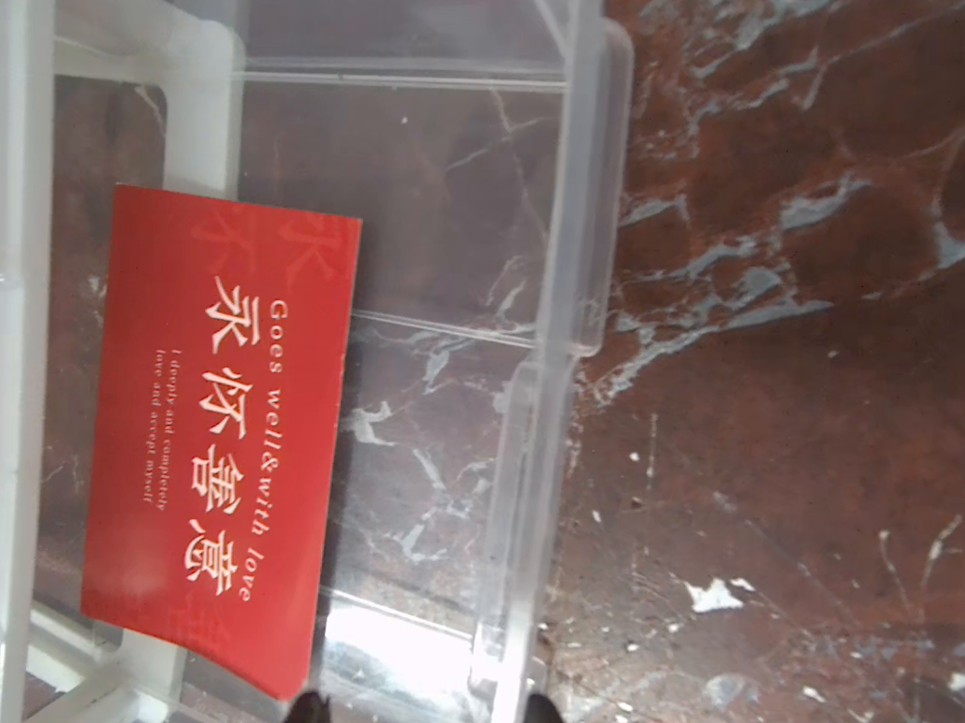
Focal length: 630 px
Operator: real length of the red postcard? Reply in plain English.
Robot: At its longest, the red postcard measures roughly 14.2 centimeters.
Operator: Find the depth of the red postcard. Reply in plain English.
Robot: The camera depth at the red postcard is 20.5 centimeters.
